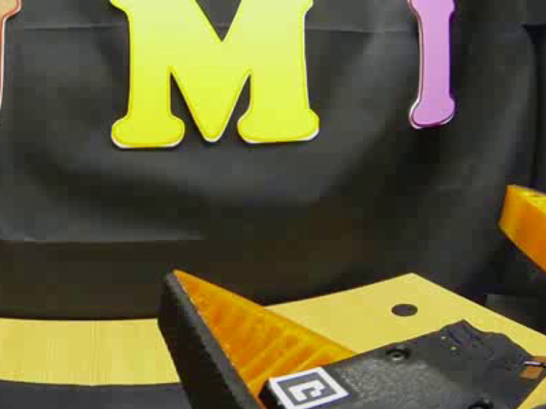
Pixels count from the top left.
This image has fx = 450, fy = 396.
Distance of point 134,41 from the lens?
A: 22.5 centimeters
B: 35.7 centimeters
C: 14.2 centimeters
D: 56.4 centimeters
D
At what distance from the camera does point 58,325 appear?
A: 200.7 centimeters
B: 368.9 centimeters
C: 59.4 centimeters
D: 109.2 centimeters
C
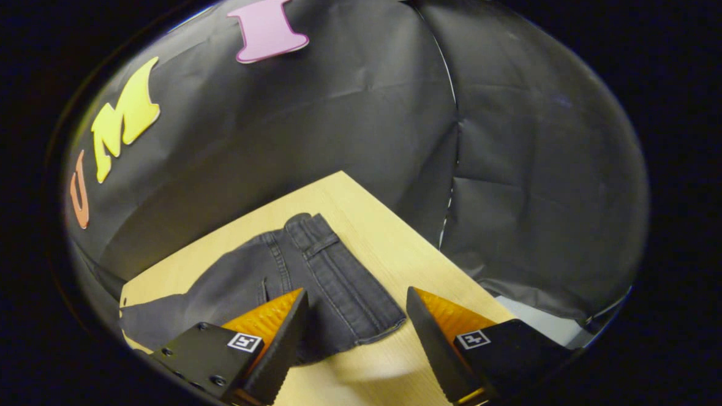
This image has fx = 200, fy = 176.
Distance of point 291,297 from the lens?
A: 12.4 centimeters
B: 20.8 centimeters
A
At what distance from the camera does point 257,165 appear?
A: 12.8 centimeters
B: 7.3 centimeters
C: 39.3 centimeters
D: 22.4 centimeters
C
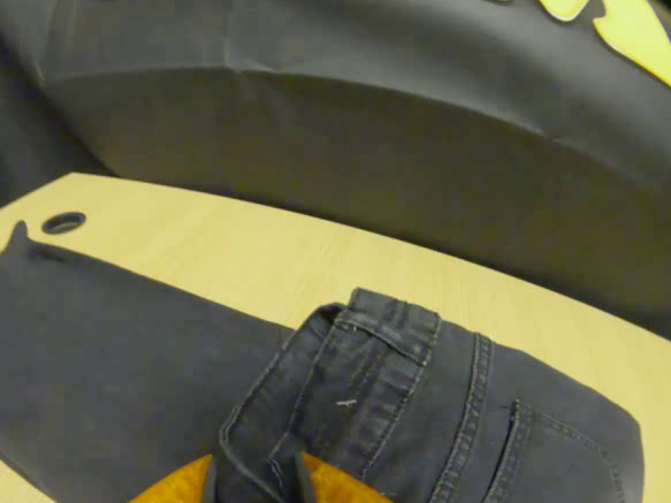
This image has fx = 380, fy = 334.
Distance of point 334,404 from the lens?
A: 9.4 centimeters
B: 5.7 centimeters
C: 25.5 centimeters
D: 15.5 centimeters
D
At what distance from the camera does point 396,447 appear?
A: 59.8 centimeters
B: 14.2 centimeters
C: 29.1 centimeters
B
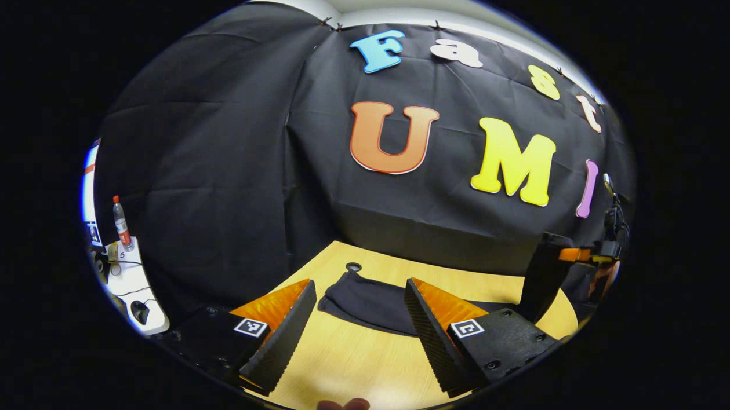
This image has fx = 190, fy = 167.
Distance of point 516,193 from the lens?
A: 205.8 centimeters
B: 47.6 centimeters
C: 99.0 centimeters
B
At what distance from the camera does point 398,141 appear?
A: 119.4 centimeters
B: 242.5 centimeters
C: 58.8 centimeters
C
